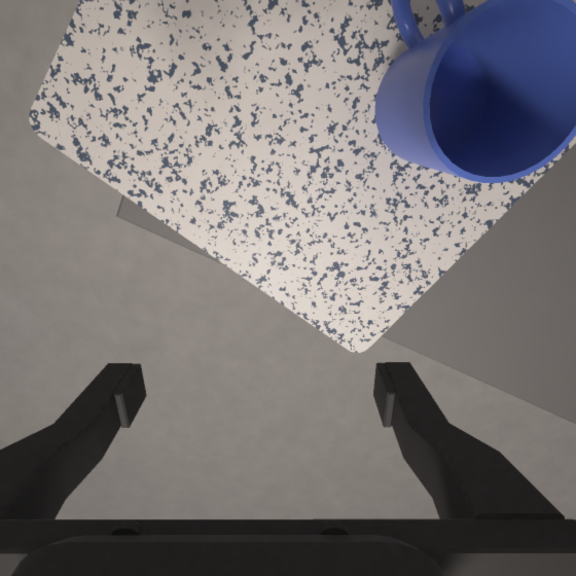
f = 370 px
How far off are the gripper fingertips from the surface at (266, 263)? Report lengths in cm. roughly 19.4 cm
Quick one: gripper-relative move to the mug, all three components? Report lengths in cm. right: 14.1 cm, then up: 10.0 cm, then forward: 18.7 cm
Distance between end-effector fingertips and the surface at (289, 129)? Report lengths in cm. roughly 20.5 cm
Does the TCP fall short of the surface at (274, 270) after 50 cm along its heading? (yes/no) no
